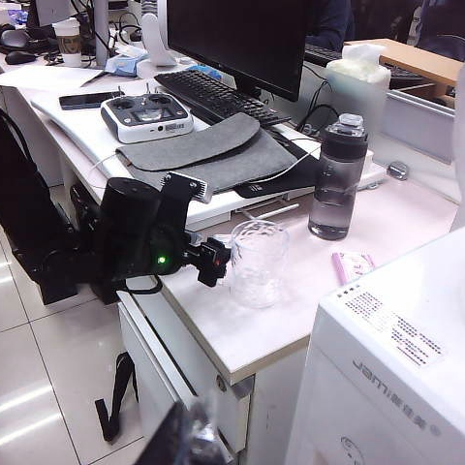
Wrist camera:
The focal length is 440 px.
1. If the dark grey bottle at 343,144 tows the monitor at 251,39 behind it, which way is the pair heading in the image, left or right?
Right
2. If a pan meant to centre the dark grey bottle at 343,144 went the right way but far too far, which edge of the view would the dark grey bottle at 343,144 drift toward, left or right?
Left
